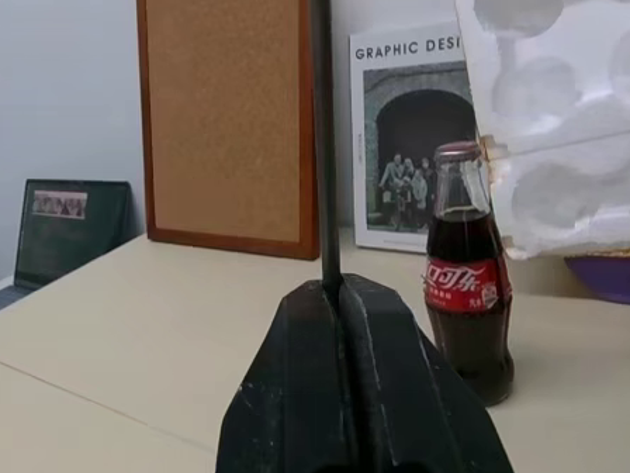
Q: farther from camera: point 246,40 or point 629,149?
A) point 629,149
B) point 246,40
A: B) point 246,40
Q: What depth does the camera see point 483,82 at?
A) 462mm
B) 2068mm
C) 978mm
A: A) 462mm
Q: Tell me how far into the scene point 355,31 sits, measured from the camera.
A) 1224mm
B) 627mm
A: B) 627mm
